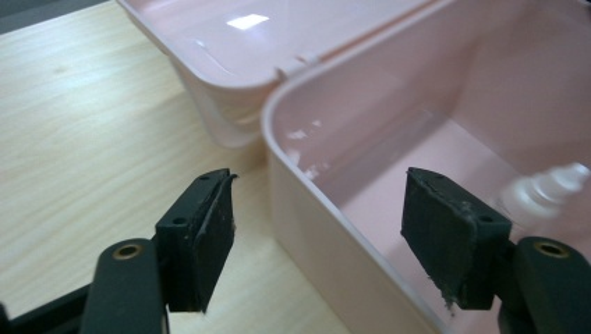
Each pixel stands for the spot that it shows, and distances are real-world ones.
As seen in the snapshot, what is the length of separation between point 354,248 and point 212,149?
0.18m

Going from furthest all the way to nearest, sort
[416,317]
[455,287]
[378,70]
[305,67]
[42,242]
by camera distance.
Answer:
[42,242], [378,70], [305,67], [416,317], [455,287]

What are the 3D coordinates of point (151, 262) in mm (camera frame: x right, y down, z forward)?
(-29, 19, 61)

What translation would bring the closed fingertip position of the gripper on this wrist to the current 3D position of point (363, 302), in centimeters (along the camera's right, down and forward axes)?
(2.3, 5.8, 3.1)

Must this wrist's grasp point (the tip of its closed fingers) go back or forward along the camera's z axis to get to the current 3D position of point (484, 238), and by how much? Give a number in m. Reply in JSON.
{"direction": "back", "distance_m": 0.046}

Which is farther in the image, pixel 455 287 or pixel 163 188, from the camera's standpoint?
pixel 163 188

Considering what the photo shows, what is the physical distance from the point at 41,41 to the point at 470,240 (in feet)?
1.38

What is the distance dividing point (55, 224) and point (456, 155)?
33.3 cm

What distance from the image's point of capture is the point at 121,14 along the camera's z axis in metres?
0.34

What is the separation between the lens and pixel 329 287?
0.18 metres

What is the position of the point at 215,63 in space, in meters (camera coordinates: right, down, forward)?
(-0.048, -0.062, 0.180)

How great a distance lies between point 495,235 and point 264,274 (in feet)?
0.56

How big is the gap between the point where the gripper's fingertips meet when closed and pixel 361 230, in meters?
0.13

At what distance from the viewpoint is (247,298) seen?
20.5cm

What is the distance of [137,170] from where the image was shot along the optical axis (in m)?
0.25

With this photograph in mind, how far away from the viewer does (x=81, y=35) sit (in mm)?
323

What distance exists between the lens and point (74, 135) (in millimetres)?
261

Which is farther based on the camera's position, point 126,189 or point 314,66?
point 126,189

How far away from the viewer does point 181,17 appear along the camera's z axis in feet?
0.68

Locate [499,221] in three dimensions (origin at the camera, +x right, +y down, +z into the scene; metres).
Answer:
(0.046, 0.012, 0.067)

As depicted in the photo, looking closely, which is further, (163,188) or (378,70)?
(163,188)

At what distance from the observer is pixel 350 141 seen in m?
0.24

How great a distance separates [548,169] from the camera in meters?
0.25

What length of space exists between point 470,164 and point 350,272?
197mm

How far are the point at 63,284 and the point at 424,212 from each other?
0.771 feet

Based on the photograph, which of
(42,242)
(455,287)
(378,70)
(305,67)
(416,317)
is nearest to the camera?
(455,287)

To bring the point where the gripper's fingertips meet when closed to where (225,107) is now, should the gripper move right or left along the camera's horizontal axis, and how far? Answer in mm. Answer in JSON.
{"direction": "left", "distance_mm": 46}
